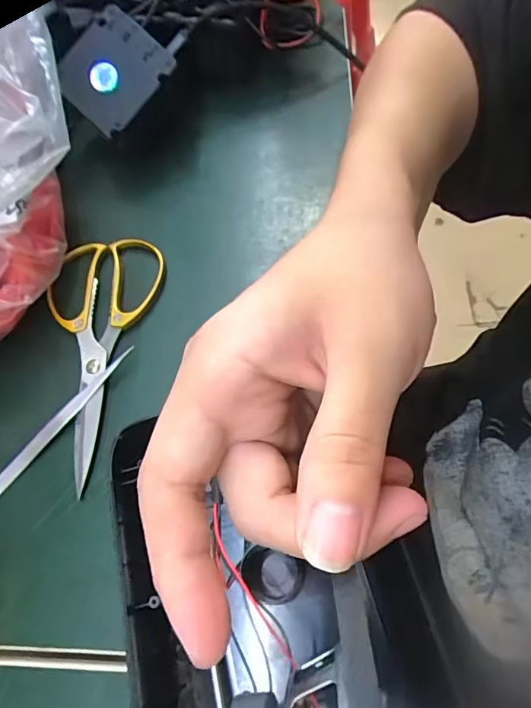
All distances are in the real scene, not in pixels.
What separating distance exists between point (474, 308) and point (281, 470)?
1.134m

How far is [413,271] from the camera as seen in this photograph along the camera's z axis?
13.0cm

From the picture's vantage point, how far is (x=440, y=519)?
1.258ft

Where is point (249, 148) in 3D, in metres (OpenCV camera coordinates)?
(-0.014, -0.170, 0.387)

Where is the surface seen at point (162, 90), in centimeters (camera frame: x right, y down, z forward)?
(-8.0, -20.5, 36.4)

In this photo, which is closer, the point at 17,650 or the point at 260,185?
the point at 17,650

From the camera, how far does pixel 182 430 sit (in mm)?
121

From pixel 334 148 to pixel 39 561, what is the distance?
1.176 feet

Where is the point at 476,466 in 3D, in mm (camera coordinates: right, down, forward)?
(163, 87, 361)

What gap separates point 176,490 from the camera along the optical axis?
0.387 ft

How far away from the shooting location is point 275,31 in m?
0.416

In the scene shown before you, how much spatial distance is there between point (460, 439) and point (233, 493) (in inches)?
13.15

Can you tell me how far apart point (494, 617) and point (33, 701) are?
31.0cm

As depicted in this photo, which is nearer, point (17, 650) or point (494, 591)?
point (17, 650)

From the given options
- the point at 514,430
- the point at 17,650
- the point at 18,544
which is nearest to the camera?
the point at 17,650

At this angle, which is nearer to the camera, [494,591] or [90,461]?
[90,461]

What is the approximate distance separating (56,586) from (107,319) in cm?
16.6

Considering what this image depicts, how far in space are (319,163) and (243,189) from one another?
0.210ft

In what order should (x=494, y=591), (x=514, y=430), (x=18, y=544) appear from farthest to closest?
1. (x=494, y=591)
2. (x=514, y=430)
3. (x=18, y=544)

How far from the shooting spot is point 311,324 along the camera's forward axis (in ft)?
0.416

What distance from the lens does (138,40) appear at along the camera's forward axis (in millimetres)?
352

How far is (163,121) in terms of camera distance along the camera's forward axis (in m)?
0.374

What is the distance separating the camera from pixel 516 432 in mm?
322
